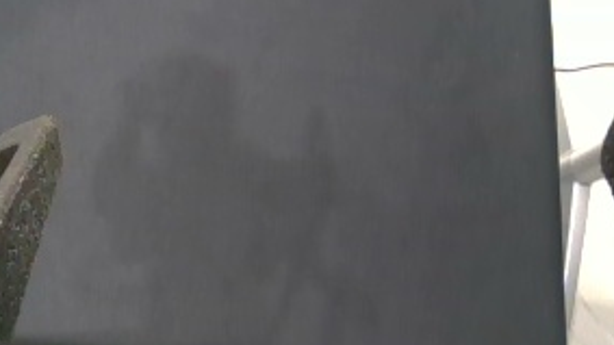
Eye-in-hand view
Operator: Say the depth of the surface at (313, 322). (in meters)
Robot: That's 0.388 m.
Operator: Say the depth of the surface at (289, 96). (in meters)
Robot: That's 0.419 m.
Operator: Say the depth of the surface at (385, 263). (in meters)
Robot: That's 0.407 m.
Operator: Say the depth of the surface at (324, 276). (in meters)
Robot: That's 0.396 m.
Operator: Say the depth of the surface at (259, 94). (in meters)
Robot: That's 0.415 m.
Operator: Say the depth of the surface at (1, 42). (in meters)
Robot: That's 0.382 m.
